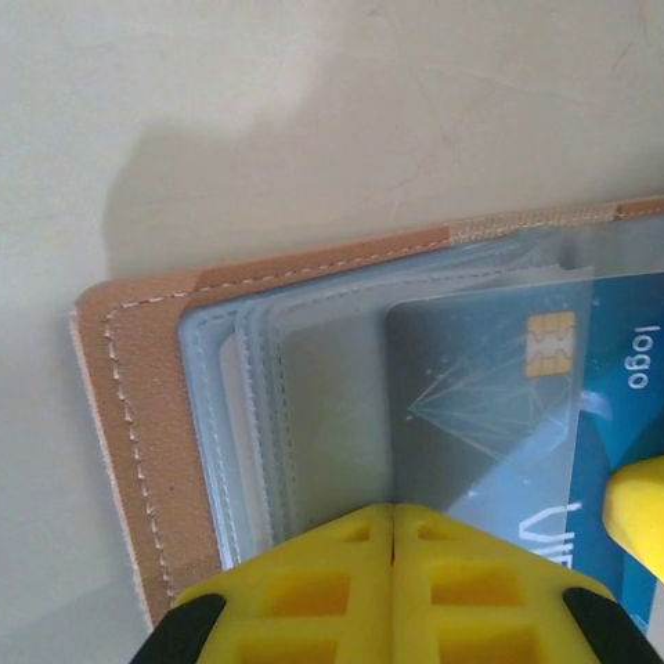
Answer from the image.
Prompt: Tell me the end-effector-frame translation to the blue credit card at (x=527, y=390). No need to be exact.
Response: It's 2 cm to the right, 2 cm up and 1 cm forward in the gripper's frame.

